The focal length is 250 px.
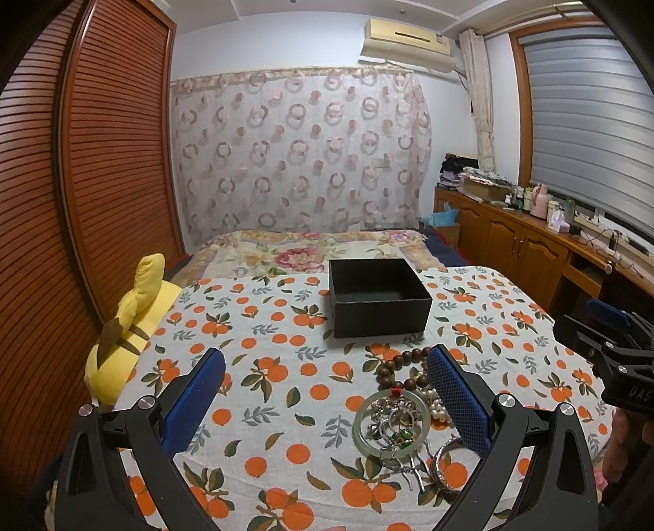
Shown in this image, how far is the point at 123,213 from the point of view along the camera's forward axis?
0.70 metres

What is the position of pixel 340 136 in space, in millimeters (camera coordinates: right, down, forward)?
(116, -1210, 1905)

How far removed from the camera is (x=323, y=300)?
0.41 metres

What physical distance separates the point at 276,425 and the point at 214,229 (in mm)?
2230

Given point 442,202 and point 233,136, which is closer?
point 233,136

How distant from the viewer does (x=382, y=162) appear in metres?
2.03

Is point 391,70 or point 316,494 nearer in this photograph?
point 316,494

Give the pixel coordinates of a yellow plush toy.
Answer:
[131, 323]

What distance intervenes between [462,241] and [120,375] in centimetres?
222.3

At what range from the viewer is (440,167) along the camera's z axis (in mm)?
2100

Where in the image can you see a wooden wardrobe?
(81, 163)

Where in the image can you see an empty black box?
(378, 296)

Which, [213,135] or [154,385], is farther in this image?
[213,135]

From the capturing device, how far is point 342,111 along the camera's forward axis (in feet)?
5.91

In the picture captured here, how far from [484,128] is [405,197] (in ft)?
3.46

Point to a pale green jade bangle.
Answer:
(391,425)

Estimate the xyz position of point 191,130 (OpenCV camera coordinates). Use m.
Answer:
(-1.172, -1.283, 1.673)

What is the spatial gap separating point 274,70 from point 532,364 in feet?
7.86

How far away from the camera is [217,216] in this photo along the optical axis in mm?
2072

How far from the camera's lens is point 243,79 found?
1.55 meters

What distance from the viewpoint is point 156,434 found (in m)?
0.05
